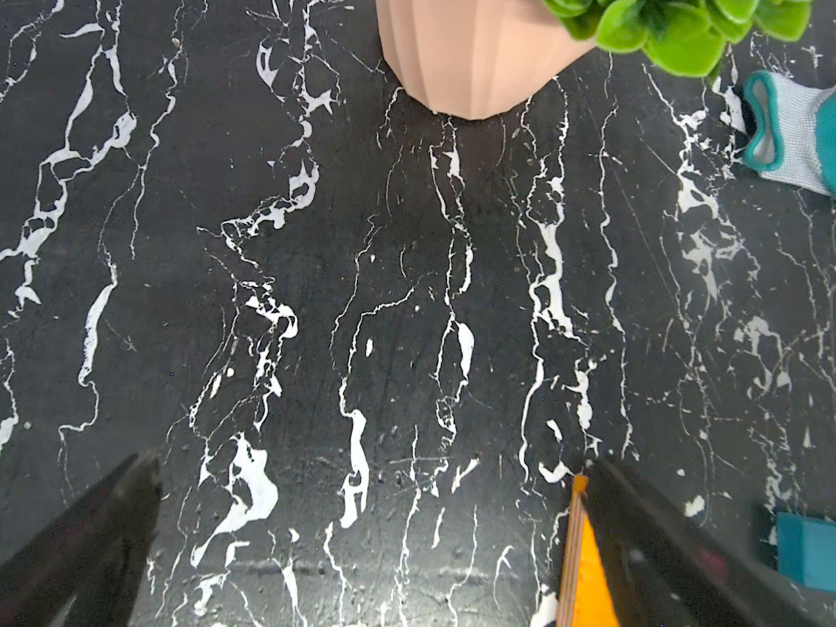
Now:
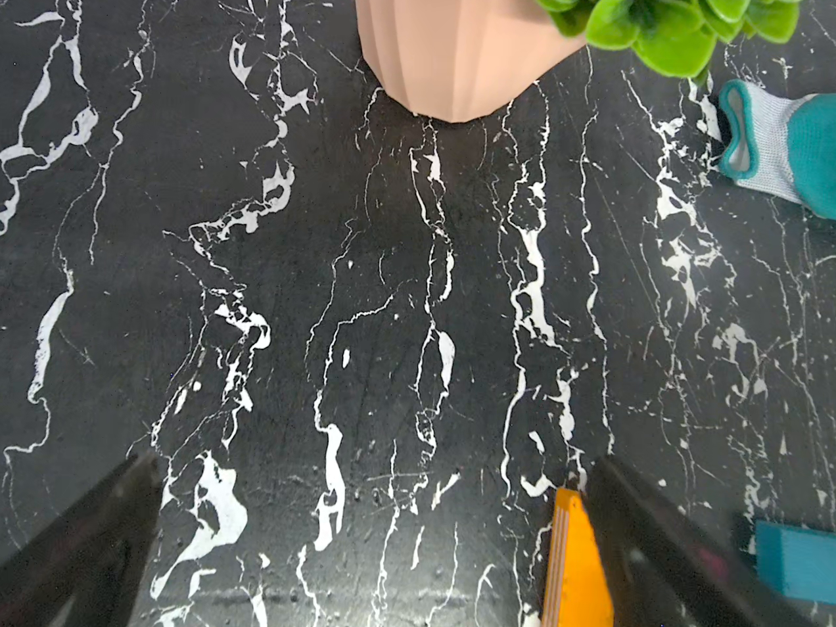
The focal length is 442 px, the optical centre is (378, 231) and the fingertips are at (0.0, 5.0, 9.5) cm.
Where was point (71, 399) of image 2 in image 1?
[117, 383]
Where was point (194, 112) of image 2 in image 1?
[225, 114]
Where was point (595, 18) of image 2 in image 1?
[605, 23]
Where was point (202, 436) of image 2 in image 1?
[236, 419]
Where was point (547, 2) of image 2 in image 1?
[558, 9]
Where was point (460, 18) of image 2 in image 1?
[476, 23]
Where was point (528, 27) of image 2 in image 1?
[542, 30]
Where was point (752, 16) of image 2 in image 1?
[762, 16]
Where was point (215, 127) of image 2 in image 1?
[244, 129]
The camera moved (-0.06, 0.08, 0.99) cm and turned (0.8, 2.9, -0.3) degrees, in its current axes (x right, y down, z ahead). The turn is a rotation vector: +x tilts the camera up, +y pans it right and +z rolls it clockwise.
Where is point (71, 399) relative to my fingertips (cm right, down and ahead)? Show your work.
Same point in image 1: (117, 383)
Lens distortion: small
With the camera's turn undone = (117, 383) rotated by (-0.8, -2.9, 0.3) degrees = (84, 393)
Disparity in x = 84 - 71 = 13 px
Pixels from centre = 84 - 378 = -294 px
Depth = (focal length * move right - pixels from centre * move ahead) / disparity = (442 * (-0.06) - (-294) * 0.99) / 13 = (-26.52 - (-291.06)) / 13 = 264.54 / 13 = 20.3 cm
Right of the camera ~ -14.1 cm
Down from the camera ~ 7.3 cm
Offset = (right, down, depth) - fingertips = (-14.1, 7.3, 20.3) - (0.0, 5.0, 9.5) = (-14.1, 2.3, 10.8) cm
Would closing now pinch that exact spot? no
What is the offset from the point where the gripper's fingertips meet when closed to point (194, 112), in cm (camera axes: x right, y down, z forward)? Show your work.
Same point in image 1: (225, 114)
Lens distortion: small
With the camera's turn undone = (225, 114) rotated by (-0.8, -2.9, 0.3) degrees = (201, 118)
Disparity in x = 201 - 194 = 7 px, too small to triangulate
Depth by eye ~ 24.3 cm
Right of the camera ~ -10.1 cm
Down from the camera ~ -6.1 cm
Offset = (right, down, depth) - fingertips = (-10.1, -6.1, 24.3) - (0.0, 5.0, 9.5) = (-10.1, -11.1, 14.8) cm
Would closing now pinch that exact spot? no
